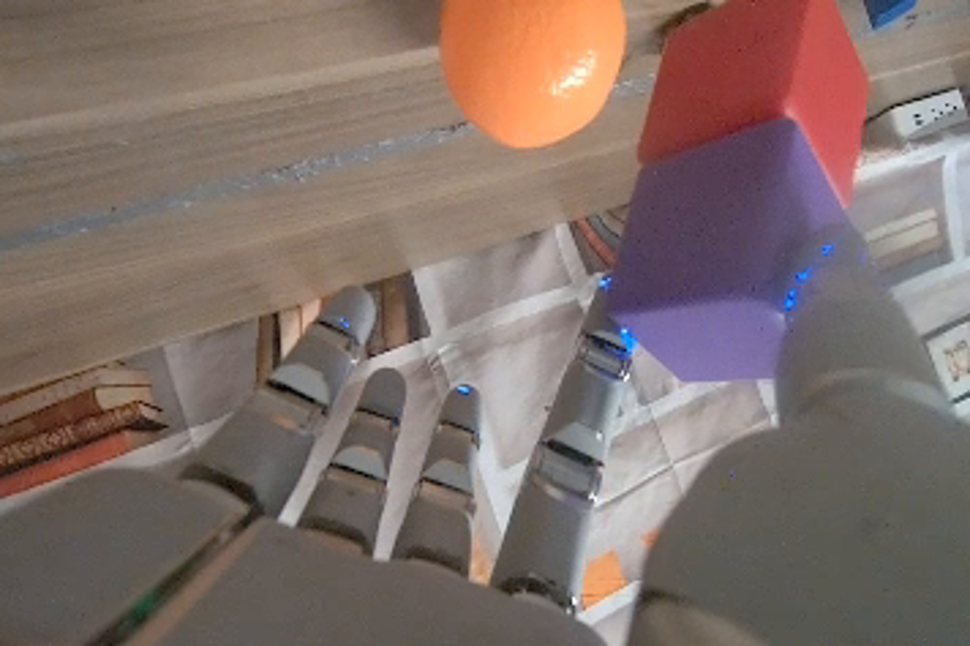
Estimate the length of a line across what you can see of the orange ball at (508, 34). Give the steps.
True size: about 7.1 cm
Endpoints: (440, 34), (625, 34)
Size in the image = 625 - 440 = 185 px
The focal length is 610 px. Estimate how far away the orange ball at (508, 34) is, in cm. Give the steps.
Distance from the camera = focal length * true size / size in the image = 610 * 7.1 / 185 = 23.4 cm
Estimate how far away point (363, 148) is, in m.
0.354
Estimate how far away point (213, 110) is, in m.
0.273
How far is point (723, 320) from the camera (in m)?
0.124
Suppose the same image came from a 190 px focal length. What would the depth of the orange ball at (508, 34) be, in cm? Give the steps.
Distance from the camera = focal length * true size / size in the image = 190 * 7.1 / 185 = 7.3 cm
